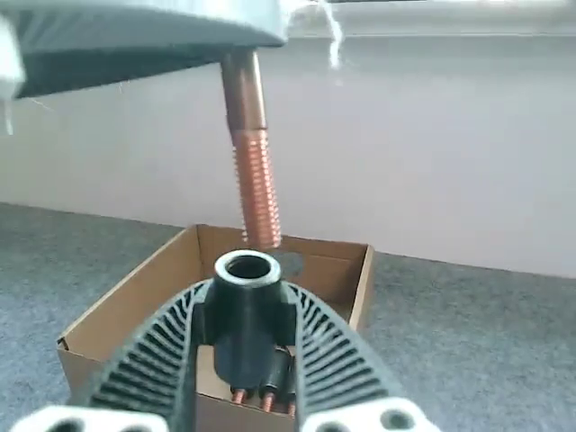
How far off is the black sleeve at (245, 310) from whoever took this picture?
0.109 m
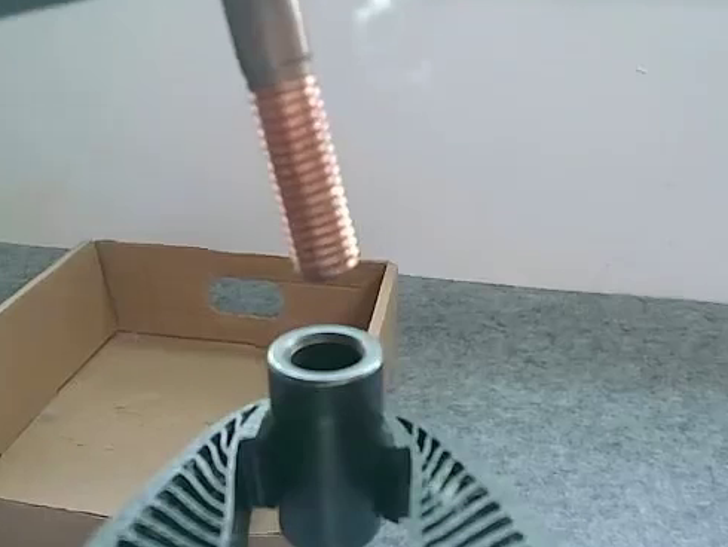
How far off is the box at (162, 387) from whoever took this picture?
0.379 m
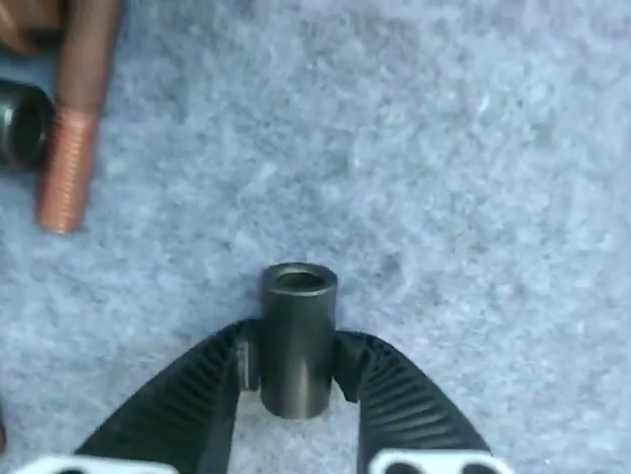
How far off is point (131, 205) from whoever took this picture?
0.119 m
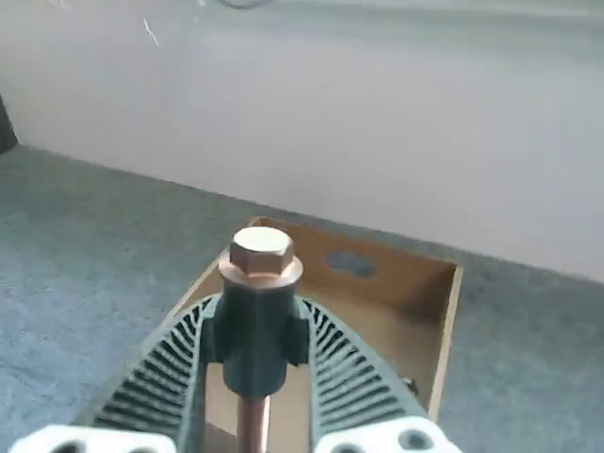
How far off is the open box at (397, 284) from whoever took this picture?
0.369 m
